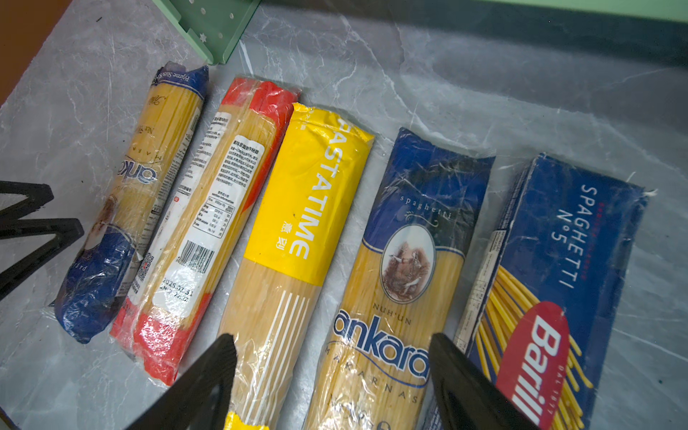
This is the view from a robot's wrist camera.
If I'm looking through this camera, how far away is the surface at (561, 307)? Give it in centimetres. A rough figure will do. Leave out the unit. 15
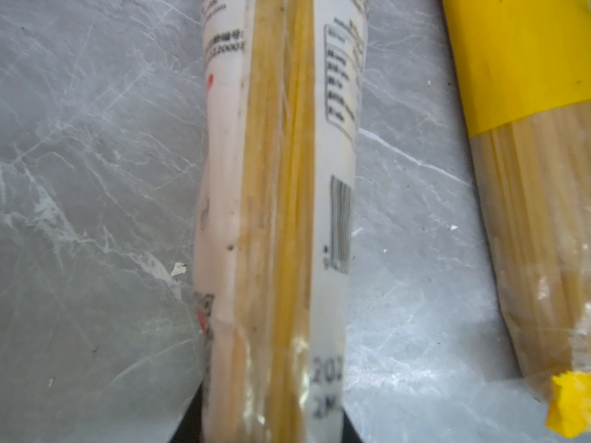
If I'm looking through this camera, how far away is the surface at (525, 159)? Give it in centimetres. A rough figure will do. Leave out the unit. 12
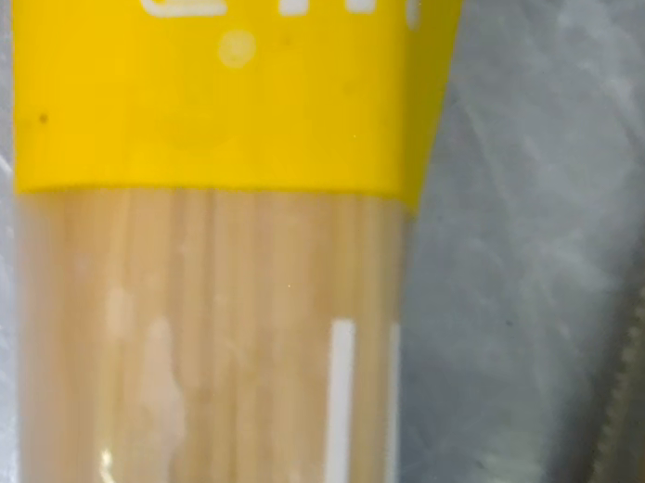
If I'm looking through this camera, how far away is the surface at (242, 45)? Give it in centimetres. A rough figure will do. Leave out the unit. 7
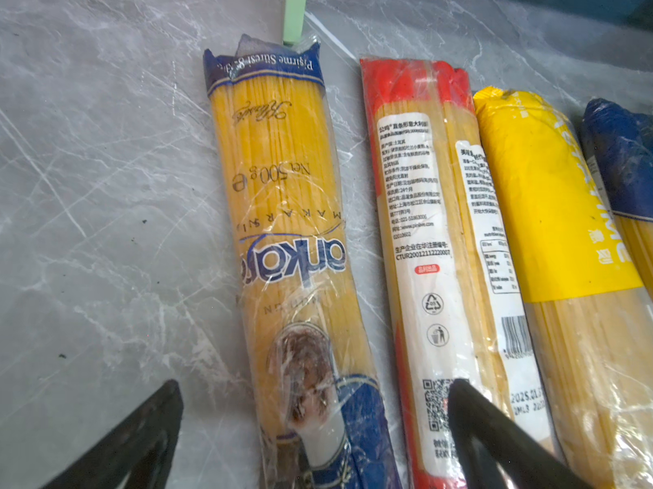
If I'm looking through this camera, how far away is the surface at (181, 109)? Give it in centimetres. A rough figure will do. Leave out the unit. 18
